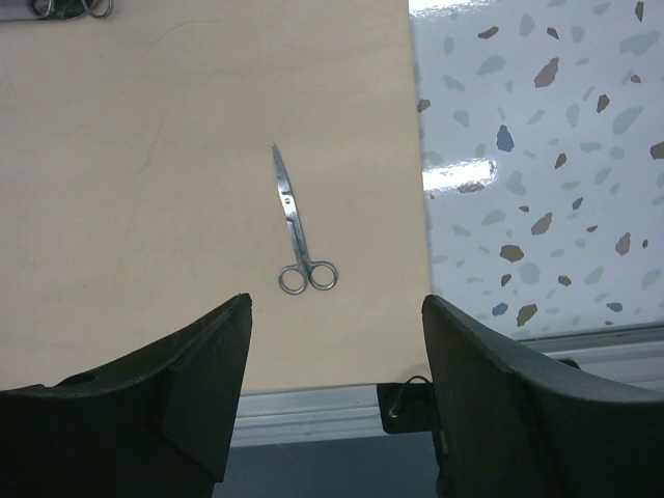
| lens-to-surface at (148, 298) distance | 393 millimetres. |
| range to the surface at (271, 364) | 417 millimetres. |
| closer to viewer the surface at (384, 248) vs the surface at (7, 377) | The surface at (384, 248). |
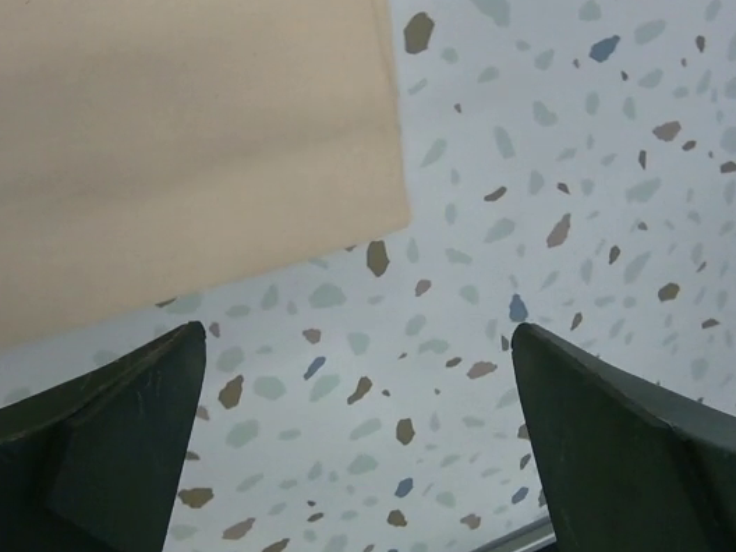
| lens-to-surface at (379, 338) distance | 309 millimetres. |
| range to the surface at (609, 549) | 92 millimetres. |
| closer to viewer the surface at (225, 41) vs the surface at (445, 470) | The surface at (225, 41). |
